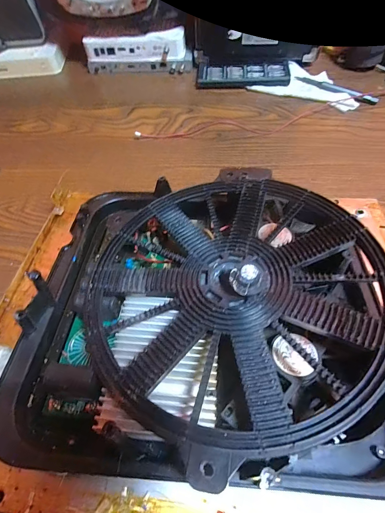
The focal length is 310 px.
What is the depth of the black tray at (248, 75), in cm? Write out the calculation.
Opposite edges: (196, 75), (290, 75)
Physical span ≈ 16.0 cm
Span in the image = 290 - 196 = 94 px
Distance = focal length · physical span / span in the image = 310 · 16.0 / 94 = 52.8 cm
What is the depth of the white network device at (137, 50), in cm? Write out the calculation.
Opposite edges: (87, 63), (191, 52)
Physical span ≈ 18.3 cm
Span in the image = √((191 - 87)² + (63 - 52)²) = 105 px
Distance = focal length · physical span / span in the image = 310 · 18.3 / 105 = 54.0 cm
